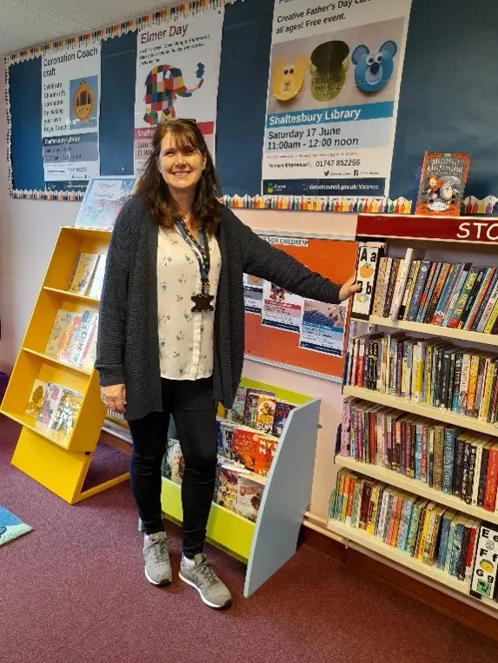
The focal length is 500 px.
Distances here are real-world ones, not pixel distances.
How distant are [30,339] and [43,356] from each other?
0.50 feet

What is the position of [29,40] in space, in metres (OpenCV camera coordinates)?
(-1.22, -1.62, 2.76)

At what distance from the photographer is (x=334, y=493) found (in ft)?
6.02

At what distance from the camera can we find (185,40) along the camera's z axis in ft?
7.11

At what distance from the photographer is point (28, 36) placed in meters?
2.71

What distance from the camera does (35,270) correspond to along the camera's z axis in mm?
3180

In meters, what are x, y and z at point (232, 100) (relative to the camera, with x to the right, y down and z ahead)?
(-0.07, -0.95, 2.05)

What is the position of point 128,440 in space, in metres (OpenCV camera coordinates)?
(-0.67, 0.61, 2.78)

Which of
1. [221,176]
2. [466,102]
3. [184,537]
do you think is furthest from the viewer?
[221,176]

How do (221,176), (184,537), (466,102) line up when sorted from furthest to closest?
(221,176) > (184,537) > (466,102)

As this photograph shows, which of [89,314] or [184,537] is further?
[89,314]

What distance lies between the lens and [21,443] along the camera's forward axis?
102 inches

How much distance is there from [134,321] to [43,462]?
1.34m

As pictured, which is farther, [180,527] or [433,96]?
[180,527]

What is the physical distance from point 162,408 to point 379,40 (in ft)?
4.64

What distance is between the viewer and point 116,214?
2.38 m

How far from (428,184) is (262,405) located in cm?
105

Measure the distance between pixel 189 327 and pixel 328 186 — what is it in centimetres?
76

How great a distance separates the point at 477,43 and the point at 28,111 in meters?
2.56

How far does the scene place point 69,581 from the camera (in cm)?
180

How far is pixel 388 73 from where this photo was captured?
164 centimetres

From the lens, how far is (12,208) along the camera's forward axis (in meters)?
3.23

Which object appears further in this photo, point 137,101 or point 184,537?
point 137,101
